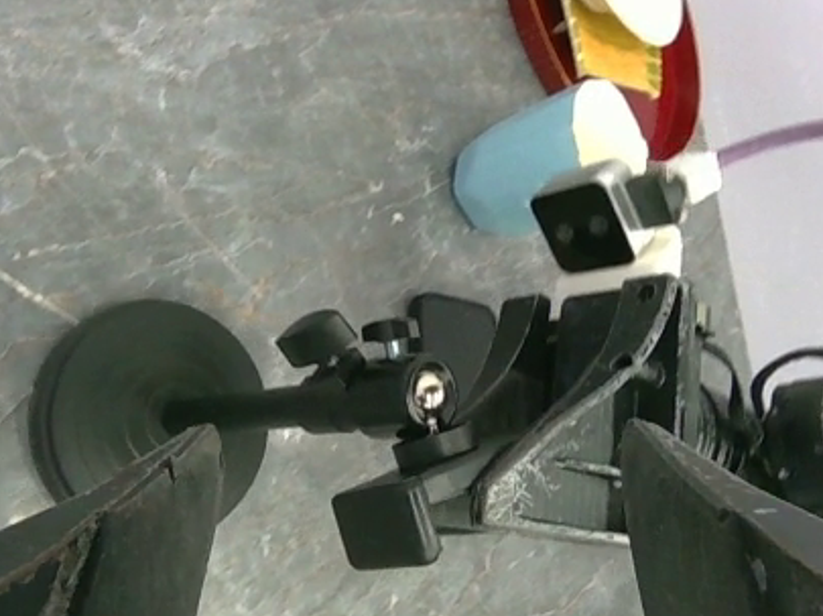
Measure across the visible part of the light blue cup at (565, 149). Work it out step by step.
Real size ≈ 12.5 cm
Edges: (462, 208), (630, 112)
Size in the image = √((630 − 462)² + (208 − 112)²) = 193 px
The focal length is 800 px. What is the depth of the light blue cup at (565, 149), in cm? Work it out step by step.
Distance = focal length × real size ÷ size in the image = 800 × 12.5 ÷ 193 = 51.8 cm
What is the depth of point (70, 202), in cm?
36.1
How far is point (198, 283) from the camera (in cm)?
40.0
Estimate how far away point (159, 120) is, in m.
0.40
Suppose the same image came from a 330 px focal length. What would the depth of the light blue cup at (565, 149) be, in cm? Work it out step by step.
Distance = focal length × real size ÷ size in the image = 330 × 12.5 ÷ 193 = 21.4 cm
